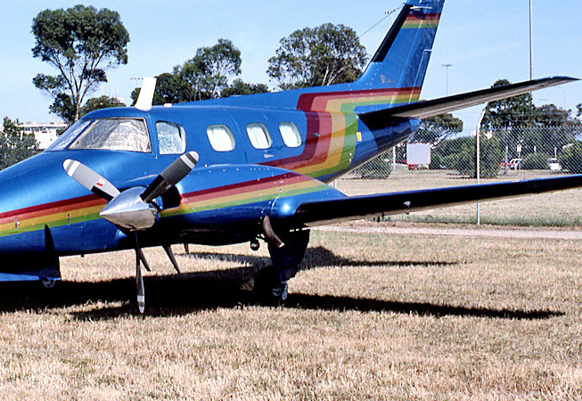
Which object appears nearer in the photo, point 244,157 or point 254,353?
point 254,353

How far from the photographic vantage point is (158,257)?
57.4 feet

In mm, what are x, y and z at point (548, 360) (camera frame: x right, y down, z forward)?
(2639, 1640, 8789)

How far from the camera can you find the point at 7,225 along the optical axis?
10280 millimetres

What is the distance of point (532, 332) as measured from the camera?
33.2 ft

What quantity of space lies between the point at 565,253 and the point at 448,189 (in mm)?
7867

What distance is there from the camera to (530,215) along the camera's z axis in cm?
2833

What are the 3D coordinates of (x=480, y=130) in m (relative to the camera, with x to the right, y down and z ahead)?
(5.60, -2.08, 24.85)

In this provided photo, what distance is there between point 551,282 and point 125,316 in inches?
283

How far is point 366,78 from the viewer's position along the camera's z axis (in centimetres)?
1786

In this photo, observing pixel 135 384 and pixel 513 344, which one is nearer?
pixel 135 384

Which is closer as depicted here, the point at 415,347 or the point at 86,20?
the point at 415,347

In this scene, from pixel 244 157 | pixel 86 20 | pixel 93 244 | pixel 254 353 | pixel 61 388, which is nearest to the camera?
pixel 61 388

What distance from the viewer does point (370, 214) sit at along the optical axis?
37.9 feet

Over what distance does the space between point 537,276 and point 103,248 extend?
7717 millimetres

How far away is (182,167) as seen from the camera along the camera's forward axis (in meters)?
10.2

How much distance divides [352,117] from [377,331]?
718 cm

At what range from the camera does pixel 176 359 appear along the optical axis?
873cm

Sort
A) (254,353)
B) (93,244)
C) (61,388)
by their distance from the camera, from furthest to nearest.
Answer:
(93,244)
(254,353)
(61,388)

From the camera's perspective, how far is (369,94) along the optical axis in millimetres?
17613

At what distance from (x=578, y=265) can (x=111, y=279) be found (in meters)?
8.82

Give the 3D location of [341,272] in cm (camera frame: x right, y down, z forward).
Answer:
(94, 134, 1561)

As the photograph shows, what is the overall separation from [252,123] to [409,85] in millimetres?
6243
